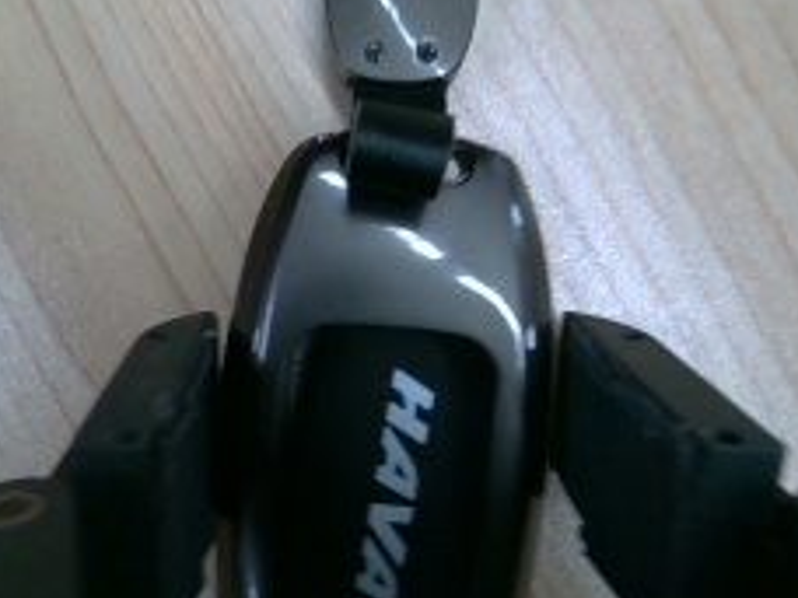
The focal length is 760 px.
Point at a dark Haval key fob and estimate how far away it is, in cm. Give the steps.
Pixel: (390, 337)
Edges: (226, 365), (548, 377)
Size in the image = √((548 - 226)² + (377 - 365)²) = 322 px
Actual size ≈ 3.4 cm
Depth = focal length · actual size / size in the image = 760 · 3.4 / 322 = 8.0 cm
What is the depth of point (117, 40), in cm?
11.0
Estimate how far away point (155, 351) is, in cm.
8.5
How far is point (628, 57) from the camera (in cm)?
10.7
